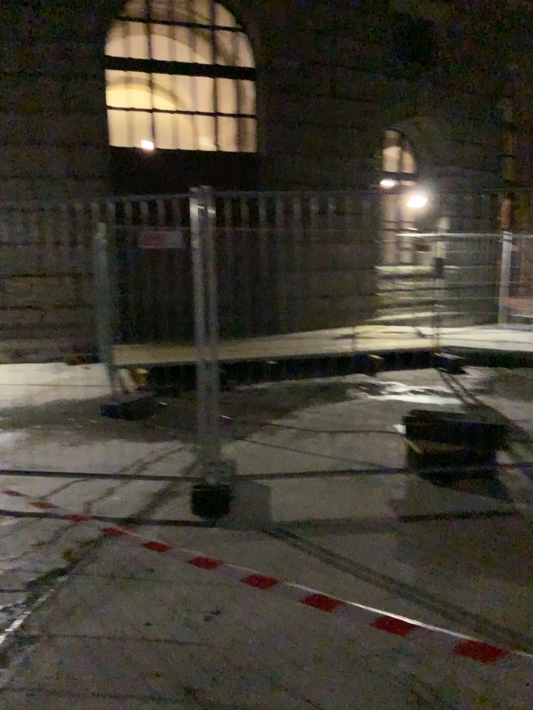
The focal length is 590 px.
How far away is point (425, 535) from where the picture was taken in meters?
3.17

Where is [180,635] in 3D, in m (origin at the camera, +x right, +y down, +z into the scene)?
(-0.34, 1.15, 2.35)

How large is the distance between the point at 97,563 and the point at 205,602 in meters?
0.70

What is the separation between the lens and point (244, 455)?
178 inches

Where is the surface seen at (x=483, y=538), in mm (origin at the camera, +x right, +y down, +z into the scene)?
(1148, 1007, 3117)

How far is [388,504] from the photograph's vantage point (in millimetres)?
3578

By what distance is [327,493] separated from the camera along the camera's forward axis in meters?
3.77

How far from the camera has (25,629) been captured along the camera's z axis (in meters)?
2.41

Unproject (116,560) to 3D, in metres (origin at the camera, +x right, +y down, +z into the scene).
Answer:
(-0.75, 1.08, 2.98)

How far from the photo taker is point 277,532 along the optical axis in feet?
10.7

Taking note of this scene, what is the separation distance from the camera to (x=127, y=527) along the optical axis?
3354 mm

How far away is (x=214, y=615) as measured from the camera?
8.11ft

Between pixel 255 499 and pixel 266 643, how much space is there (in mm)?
1497

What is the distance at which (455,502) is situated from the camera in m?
3.57
